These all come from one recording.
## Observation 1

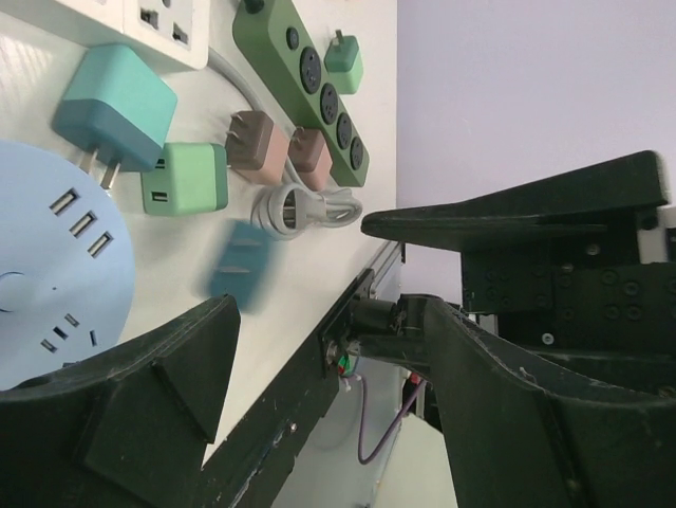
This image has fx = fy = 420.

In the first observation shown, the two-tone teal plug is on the left.
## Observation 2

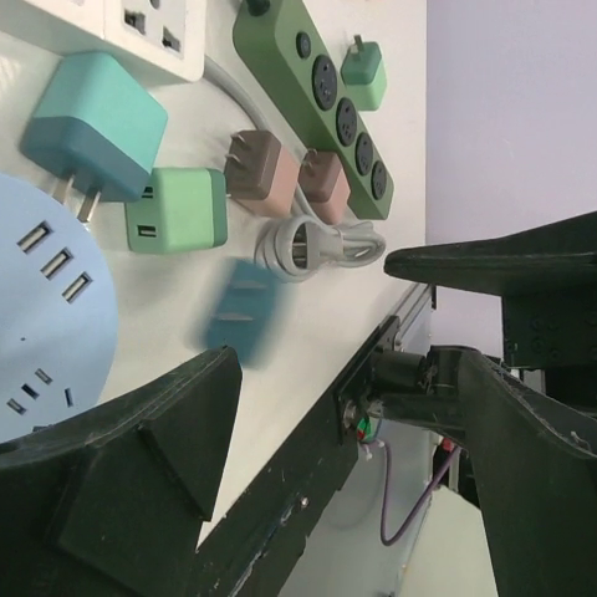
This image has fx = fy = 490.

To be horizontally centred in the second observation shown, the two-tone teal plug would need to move right.
